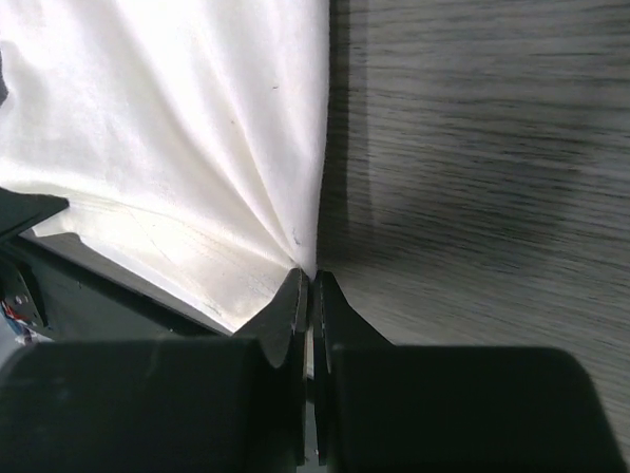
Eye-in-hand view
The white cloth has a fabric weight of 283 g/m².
Query: Can you tell if the point at <325, 25> is closer to the camera than the point at <58, 172>?
Result: Yes.
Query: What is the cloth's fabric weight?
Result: 283 g/m²
Query: Along the viewing direction, how far away is the fabric at <288, 231>? Tell me briefly.
Result: The fabric at <288, 231> sits about 14.1 centimeters away.
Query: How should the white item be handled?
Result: Grip it gently by the edge and lift slowly so it doesn't snag or slip.
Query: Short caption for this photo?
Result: Gripper pinching white cloth over wood-grain surface
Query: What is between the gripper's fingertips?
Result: The edge of a white cloth
